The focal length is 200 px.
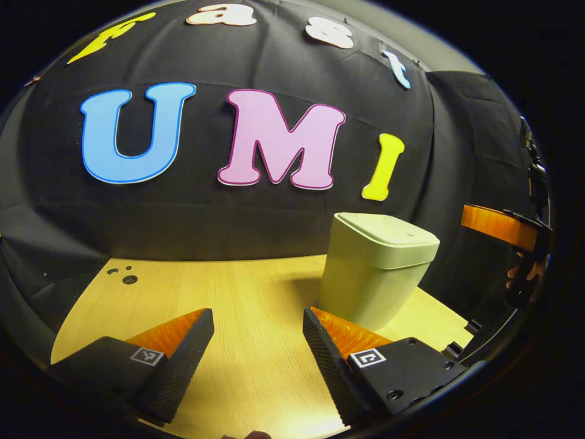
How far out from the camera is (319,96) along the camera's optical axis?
456mm

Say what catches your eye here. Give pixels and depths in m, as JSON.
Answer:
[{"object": "table", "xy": [243, 286], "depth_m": 0.536}]

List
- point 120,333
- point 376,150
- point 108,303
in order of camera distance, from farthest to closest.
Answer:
point 376,150 > point 108,303 > point 120,333

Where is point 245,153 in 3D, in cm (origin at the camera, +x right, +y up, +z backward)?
(-11.2, 18.8, -45.1)

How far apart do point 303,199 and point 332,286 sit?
11.81 inches

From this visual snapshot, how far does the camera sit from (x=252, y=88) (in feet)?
1.238

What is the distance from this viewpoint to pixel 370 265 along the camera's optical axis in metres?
0.315

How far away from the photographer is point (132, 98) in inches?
9.91

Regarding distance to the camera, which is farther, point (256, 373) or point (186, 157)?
point (186, 157)

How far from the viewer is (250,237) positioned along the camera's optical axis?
60.5cm

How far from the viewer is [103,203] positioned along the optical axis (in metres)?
0.336

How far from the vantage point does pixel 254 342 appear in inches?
13.22

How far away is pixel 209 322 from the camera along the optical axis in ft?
0.396

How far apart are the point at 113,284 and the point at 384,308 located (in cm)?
74.0

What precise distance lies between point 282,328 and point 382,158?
26.47 inches

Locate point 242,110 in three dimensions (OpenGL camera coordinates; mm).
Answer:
(-108, 300, -394)

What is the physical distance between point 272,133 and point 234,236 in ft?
1.176

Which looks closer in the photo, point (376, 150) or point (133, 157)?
point (133, 157)
